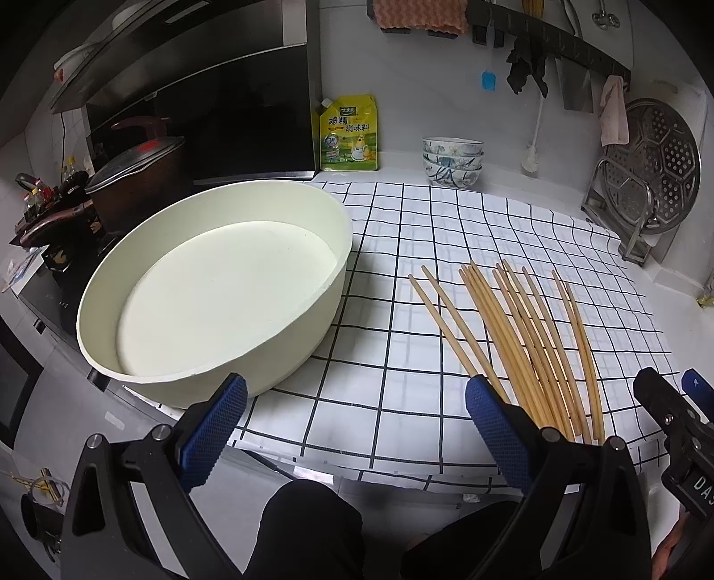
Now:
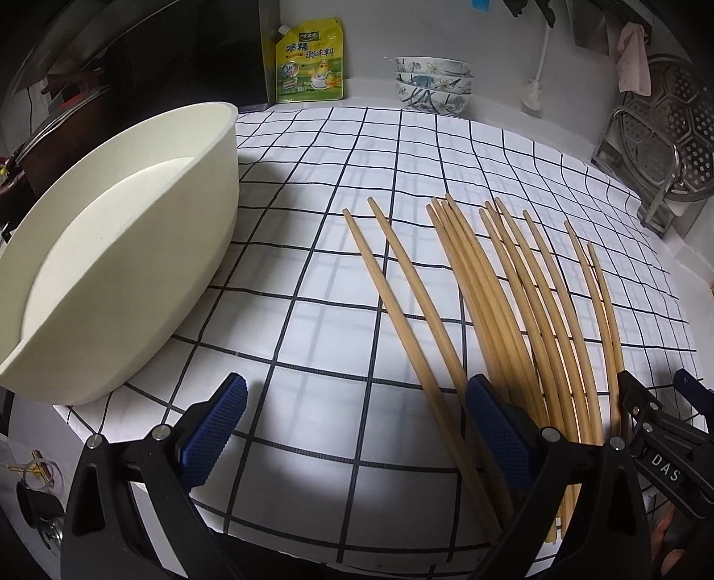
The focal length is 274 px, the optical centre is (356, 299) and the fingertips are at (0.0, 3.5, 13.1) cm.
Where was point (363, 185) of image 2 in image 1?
[415, 255]
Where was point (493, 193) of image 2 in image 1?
[501, 255]
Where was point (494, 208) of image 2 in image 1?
[502, 267]
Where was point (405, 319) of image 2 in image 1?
[457, 342]
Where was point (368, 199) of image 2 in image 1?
[421, 267]
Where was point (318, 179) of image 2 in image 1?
[383, 250]
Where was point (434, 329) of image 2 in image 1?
[473, 347]
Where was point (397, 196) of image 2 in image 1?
[439, 263]
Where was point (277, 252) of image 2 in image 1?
[371, 302]
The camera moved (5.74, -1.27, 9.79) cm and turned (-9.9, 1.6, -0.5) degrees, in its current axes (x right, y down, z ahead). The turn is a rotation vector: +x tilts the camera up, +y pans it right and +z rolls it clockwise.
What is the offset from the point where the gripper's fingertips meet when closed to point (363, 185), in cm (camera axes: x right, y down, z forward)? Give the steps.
In image 1: (415, 255)
Lens distortion: small
Corrected for the turn = (415, 255) rotated by (9.9, -1.6, 0.5) degrees = (410, 205)
Parallax in x = 410 - 363 = 47 px
Pixels from centre = 410 - 356 = 54 px
Depth = (focal length * move right - pixels from centre * move ahead) / parallax = (274 * 5.74 - 54 * 9.79) / 47 = (1572.76 - 528.66) / 47 = 1044.1 / 47 = 22.2 cm
Right of the camera ~ 0.6 cm
Down from the camera ~ -9.8 cm
From the fingertips = (right, down, depth) - fingertips = (0.6, -9.8, 22.2) - (0.0, 3.5, 13.1) = (0.6, -13.3, 9.1) cm
Would the fingertips close on that exact spot? no
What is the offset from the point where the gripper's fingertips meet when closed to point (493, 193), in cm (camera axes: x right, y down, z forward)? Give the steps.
In image 1: (501, 255)
Lens distortion: too large to triangulate
Estimated depth ~ 22.2 cm
Right of the camera ~ 13.0 cm
Down from the camera ~ -10.0 cm
From the fingertips = (right, down, depth) - fingertips = (13.0, -10.0, 22.2) - (0.0, 3.5, 13.1) = (13.0, -13.5, 9.1) cm
Would the fingertips close on that exact spot? no
